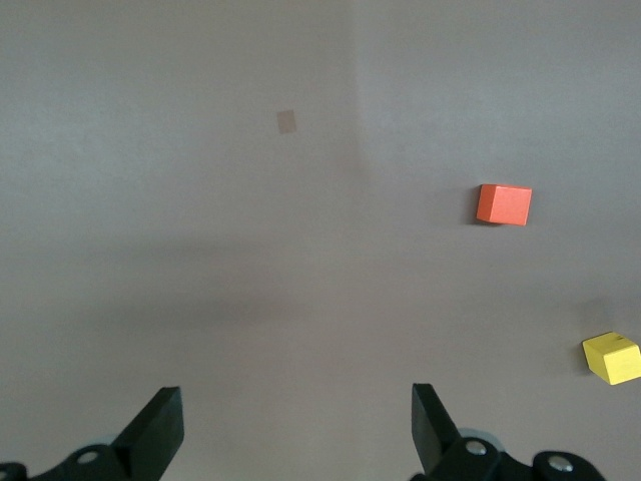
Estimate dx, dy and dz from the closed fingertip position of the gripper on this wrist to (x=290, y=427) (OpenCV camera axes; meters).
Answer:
(-0.041, 0.225, 0.445)

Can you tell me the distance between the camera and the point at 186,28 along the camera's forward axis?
0.509 metres

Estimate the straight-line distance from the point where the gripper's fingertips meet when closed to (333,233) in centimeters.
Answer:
40.0

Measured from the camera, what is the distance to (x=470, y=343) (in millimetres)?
582

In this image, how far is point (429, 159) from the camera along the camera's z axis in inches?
21.11

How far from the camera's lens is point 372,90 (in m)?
0.521

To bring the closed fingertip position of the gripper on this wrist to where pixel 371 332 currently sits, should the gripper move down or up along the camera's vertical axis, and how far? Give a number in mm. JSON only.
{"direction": "down", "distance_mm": 68}

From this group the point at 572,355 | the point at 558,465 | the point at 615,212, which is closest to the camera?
the point at 558,465

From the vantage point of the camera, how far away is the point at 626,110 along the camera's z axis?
522 millimetres

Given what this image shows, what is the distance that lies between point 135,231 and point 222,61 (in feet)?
0.877

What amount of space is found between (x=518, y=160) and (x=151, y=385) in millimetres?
636

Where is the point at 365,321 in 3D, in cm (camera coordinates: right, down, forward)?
(6.1, 11.3, 57.8)

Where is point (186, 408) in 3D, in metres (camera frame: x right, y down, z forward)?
(-0.215, 0.256, 0.605)

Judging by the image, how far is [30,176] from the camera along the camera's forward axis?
54.5 cm

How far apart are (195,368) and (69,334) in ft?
0.650

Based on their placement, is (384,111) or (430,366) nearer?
(384,111)

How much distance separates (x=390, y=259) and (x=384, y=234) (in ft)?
0.119

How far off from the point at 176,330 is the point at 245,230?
0.612 ft

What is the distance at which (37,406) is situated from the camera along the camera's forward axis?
60.6 cm

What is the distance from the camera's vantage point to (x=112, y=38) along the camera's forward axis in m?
0.512

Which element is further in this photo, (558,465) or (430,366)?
(430,366)

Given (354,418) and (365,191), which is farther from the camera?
(354,418)

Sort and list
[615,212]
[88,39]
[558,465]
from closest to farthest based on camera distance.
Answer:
1. [558,465]
2. [88,39]
3. [615,212]

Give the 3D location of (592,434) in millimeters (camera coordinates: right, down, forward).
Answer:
(423, 299, 607)

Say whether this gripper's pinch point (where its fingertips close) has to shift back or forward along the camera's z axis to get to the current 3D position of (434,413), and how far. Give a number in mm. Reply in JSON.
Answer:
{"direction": "back", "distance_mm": 40}

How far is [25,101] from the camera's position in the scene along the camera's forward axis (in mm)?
527

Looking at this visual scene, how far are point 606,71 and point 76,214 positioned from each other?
75.8 centimetres
